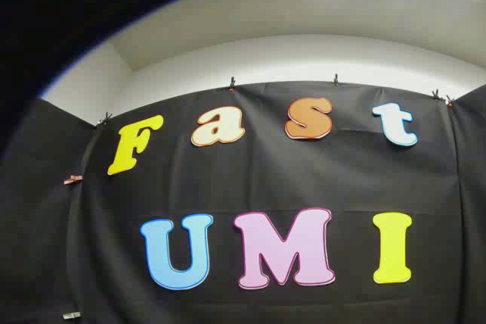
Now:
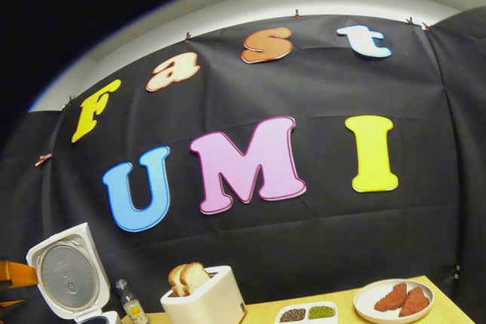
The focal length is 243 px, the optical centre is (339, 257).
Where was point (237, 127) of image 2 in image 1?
[279, 211]
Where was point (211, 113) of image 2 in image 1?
[254, 188]
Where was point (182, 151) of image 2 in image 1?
[226, 224]
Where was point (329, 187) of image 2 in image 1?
[353, 276]
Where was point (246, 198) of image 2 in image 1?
[281, 281]
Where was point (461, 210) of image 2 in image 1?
[461, 295]
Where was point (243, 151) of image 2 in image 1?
[283, 237]
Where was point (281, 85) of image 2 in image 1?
[319, 170]
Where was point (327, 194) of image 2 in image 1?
[351, 283]
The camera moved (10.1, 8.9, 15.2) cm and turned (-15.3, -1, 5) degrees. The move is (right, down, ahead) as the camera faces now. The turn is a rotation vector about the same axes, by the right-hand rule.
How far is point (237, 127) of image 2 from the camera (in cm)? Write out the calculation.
Match in image 1: (279, 211)
Lens distortion: too large to triangulate
Depth by eye: about 62.4 cm
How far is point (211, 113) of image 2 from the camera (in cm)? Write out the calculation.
Match in image 1: (254, 188)
Lens distortion: too large to triangulate
Depth by eye: about 58.5 cm
